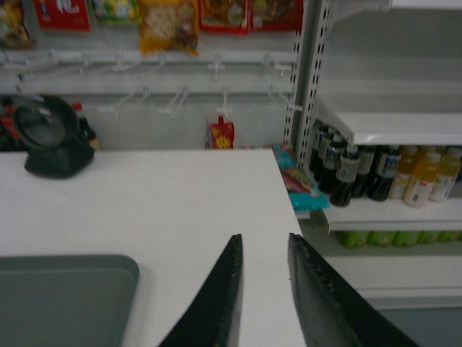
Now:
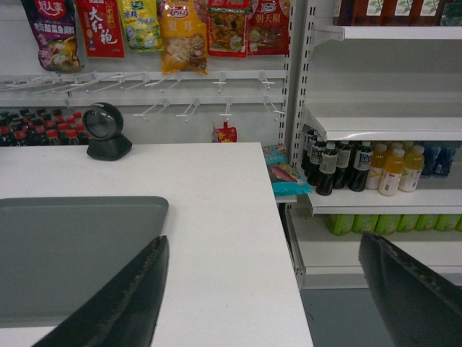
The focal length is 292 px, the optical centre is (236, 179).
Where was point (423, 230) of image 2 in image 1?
[446, 241]
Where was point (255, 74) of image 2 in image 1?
[259, 56]
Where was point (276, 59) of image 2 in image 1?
[284, 38]
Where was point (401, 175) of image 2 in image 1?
[434, 183]
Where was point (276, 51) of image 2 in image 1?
[285, 27]
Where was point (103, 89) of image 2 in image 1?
[65, 72]
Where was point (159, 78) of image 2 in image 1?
[137, 59]
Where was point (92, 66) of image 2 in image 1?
[48, 42]
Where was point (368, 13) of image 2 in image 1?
out of view
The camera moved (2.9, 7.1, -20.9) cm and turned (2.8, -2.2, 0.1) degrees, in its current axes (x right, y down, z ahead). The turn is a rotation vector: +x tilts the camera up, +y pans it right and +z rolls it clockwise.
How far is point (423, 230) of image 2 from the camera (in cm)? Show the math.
In image 1: (446, 241)
Lens distortion: small
Without the rotation = (446, 241) rotated by (-2.8, 2.2, -0.1) degrees = (466, 258)
Disparity in x = 466 - 423 = 43 px
Pixels from centre = 466 - 236 = 230 px
Depth = (focal length * move right - pixels from centre * move ahead) / disparity = (292 * 2.9 - 230 * (-20.9)) / 43 = (846.8 - (-4807)) / 43 = 5653.8 / 43 = 131.5 cm
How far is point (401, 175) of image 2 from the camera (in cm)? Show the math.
In image 1: (434, 183)
Lens distortion: small
Without the rotation = (434, 183) rotated by (-2.8, 2.2, -0.1) degrees = (451, 197)
Disparity in x = 451 - 401 = 50 px
Pixels from centre = 451 - 236 = 215 px
Depth = (focal length * move right - pixels from centre * move ahead) / disparity = (292 * 2.9 - 215 * (-20.9)) / 50 = (846.8 - (-4493.5)) / 50 = 5340.3 / 50 = 106.8 cm
